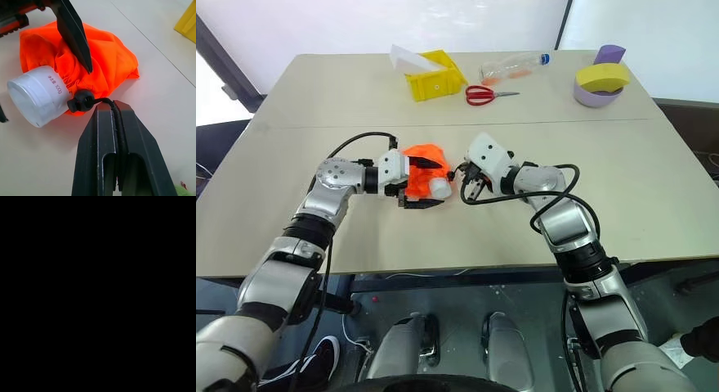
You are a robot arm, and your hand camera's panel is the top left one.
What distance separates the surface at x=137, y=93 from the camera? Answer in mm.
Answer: Approximately 225 mm.
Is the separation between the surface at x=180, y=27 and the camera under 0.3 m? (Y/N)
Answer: N.
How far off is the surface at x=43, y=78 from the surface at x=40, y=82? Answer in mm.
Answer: Approximately 5 mm.
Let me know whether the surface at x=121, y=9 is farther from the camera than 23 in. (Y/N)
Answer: N.
